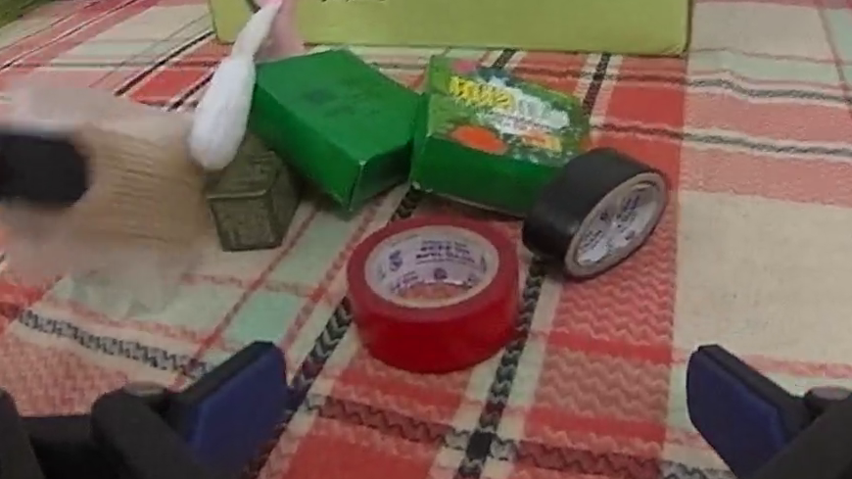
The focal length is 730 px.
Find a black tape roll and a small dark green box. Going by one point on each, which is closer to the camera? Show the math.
Black tape roll: pixel (595, 212), depth ≈ 20.3 cm
Small dark green box: pixel (253, 207), depth ≈ 22.9 cm
Comparison: 20.3 < 22.9
Closer: black tape roll
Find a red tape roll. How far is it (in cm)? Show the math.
Pixel: (434, 290)
Edge pixels: (350, 295), (519, 295)
Apparent size = 519 - 350 = 169 px
Actual size ≈ 4.4 cm
Distance from the camera = focal length * actual size / apparent size = 730 * 4.4 / 169 = 19.0 cm
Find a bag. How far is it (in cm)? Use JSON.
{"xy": [140, 177], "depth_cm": 19.6}
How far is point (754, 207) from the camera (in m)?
0.24
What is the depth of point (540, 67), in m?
0.35
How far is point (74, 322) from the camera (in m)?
0.20
